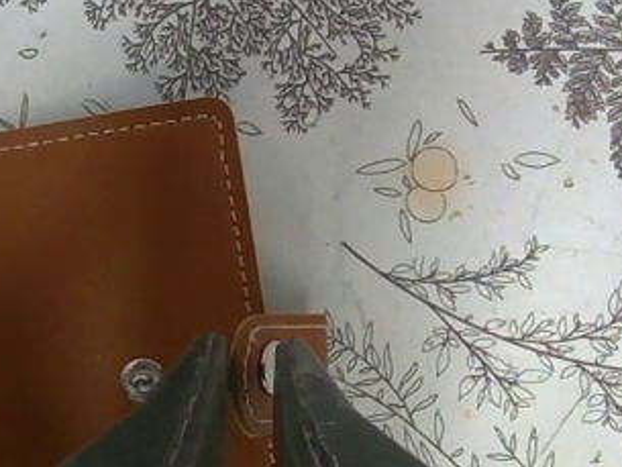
(1) Between pixel (113, 437) and pixel (404, 229), what's the distance? In cm, please.
Solution: Approximately 10.7 cm.
(2) Between pixel (364, 94) and pixel (204, 286), what's the distance? In cm, please.
Solution: Approximately 5.6 cm.
(3) Between pixel (123, 274) and pixel (313, 25), what's the distance? In cm, please.
Solution: Approximately 6.8 cm.
